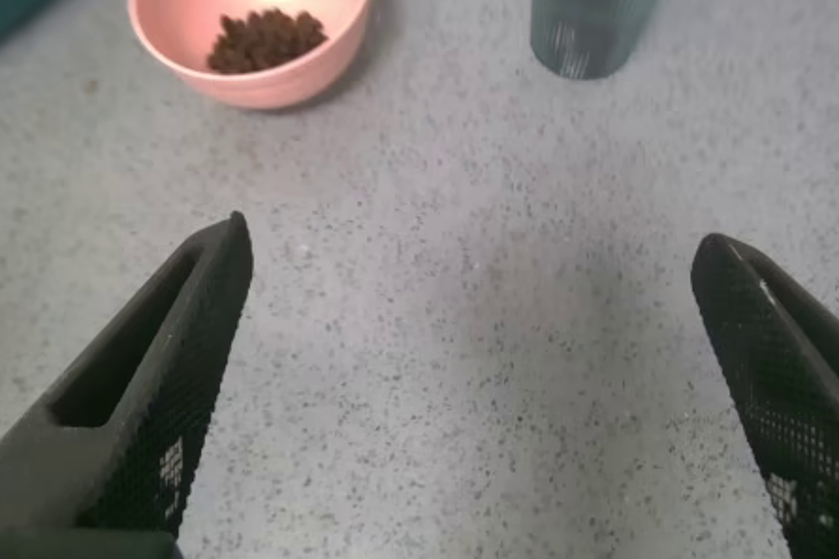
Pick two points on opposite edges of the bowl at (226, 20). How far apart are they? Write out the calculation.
Real size ~ 14.0 cm
Edge pixels: (130, 20), (365, 20)
Size in pixels = 365 - 130 = 235 px
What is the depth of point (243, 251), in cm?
12.0
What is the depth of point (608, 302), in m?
0.360
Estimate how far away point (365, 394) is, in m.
0.349
